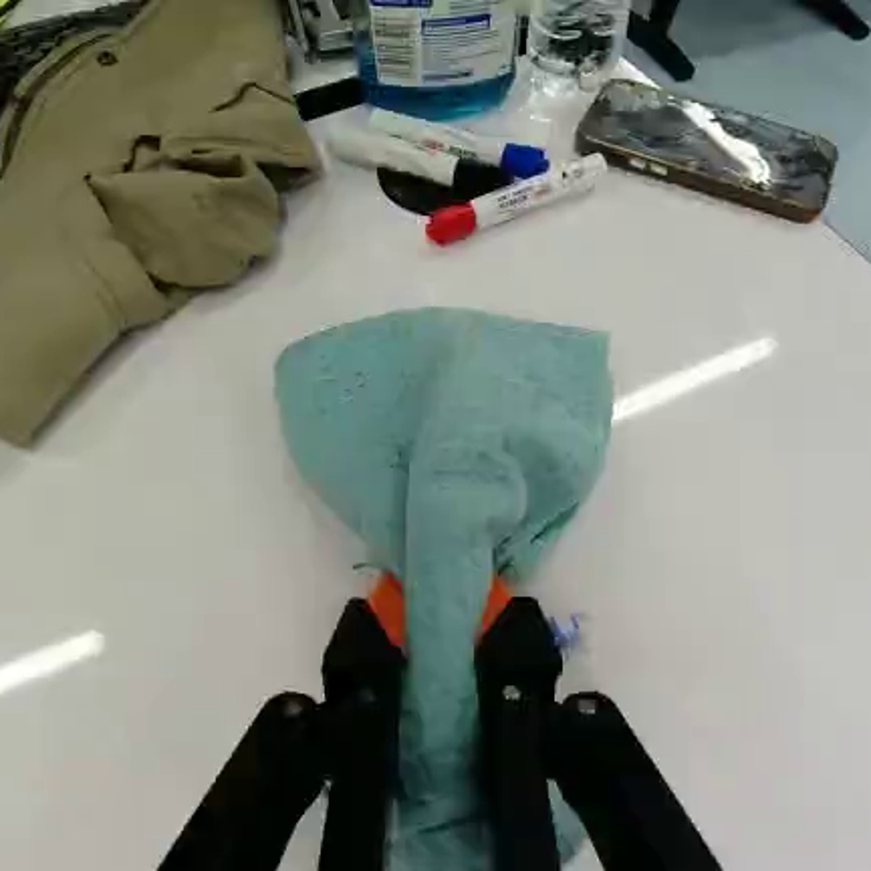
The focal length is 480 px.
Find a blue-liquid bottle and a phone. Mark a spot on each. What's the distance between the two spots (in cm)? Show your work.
Blue-liquid bottle: at (438, 59), depth ≈ 30.4 cm
Phone: at (714, 150), depth ≈ 30.8 cm
Difference across the image ≈ 18.8 cm
Depth difference = 30.8 − 30.4 = 0.4 cm
Straight-line distance = √(difference across the image² + depth difference²) = √(18.8² + 0.4²) = 18.8 cm
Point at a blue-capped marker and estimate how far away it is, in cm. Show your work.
Position in the image: (519, 160)
Edges: (370, 124), (548, 167)
Apparent size = √((548 − 370)² + (167 − 124)²) = 183 px
Actual size ≈ 11.9 cm
Distance from the camera = focal length × actual size ÷ apparent size = 480 × 11.9 ÷ 183 = 31.2 cm
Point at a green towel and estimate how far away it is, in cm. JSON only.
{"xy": [450, 428], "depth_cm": 14.8}
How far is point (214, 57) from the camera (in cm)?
30.8
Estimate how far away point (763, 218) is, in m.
0.299
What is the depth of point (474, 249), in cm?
29.0
